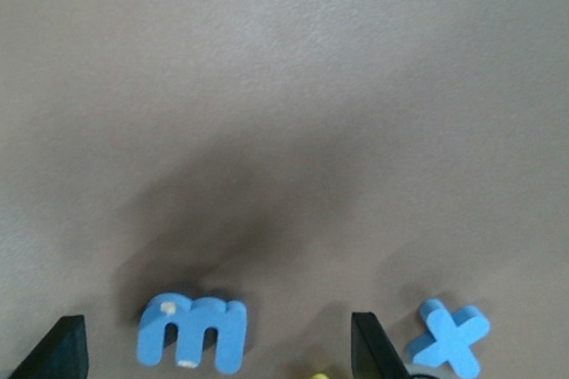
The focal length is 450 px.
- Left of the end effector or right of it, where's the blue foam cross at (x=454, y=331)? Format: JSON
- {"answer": "right"}
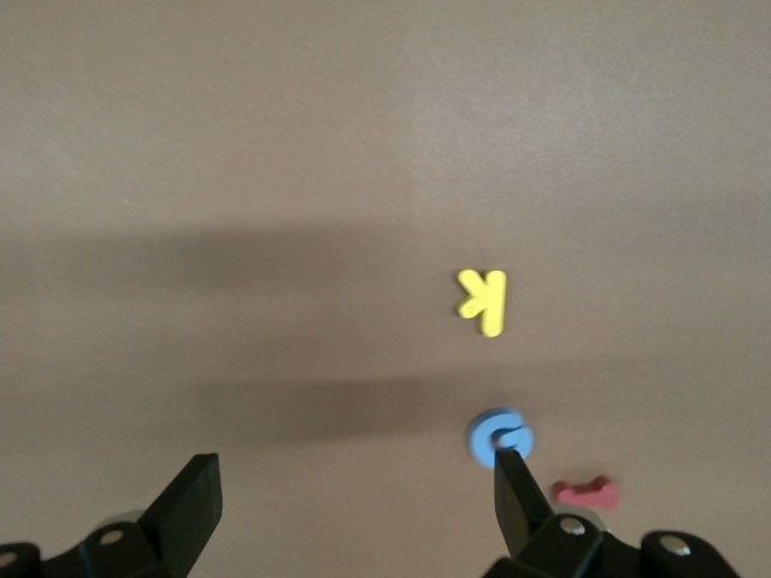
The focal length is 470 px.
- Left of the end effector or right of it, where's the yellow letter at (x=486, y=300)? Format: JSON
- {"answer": "right"}
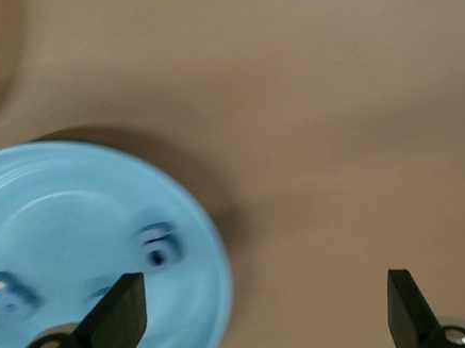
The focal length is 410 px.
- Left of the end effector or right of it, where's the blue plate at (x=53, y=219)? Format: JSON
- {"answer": "left"}
